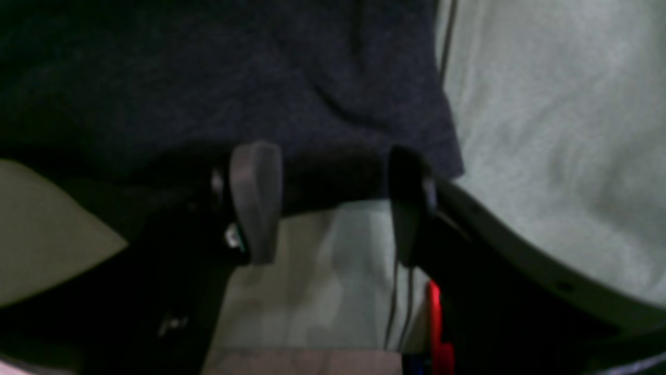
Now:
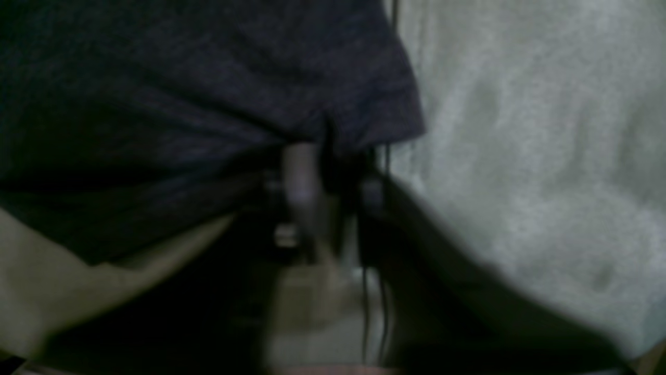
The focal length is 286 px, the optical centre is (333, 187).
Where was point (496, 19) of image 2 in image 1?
[519, 75]
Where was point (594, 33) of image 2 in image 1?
[589, 95]
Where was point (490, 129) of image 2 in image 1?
[507, 159]
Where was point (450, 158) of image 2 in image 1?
[475, 179]
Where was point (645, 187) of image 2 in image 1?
[618, 215]
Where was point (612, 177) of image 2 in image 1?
[594, 205]
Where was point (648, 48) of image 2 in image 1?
[626, 110]
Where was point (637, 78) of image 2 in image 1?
[617, 131]
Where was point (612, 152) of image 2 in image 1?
[595, 186]
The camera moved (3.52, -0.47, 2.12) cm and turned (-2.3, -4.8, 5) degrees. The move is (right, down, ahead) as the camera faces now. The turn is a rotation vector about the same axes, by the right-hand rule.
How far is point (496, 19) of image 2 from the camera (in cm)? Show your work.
Match in image 1: (519, 75)
Lens distortion: small
Corrected for the turn = (519, 75) rotated by (2.3, 4.8, -5) degrees = (547, 36)
Shift in x = 547 - 496 = 51 px
Pixels from centre = 547 - 333 = 214 px
Depth = (focal length × move right - pixels from centre × move ahead) / shift = (286 × 3.52 - 214 × 2.12) / 51 = (1006.72 - 453.68) / 51 = 553.04 / 51 = 10.8 cm
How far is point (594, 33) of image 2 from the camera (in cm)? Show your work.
Match in image 1: (589, 95)
Lens distortion: small
Corrected for the turn = (589, 95) rotated by (2.3, 4.8, -5) degrees = (630, 48)
Shift in x = 630 - 594 = 36 px
Pixels from centre = 630 - 333 = 297 px
Depth = (focal length × move right - pixels from centre × move ahead) / shift = (286 × 3.52 - 297 × 2.12) / 36 = (1006.72 - 629.64) / 36 = 377.08 / 36 = 10.5 cm
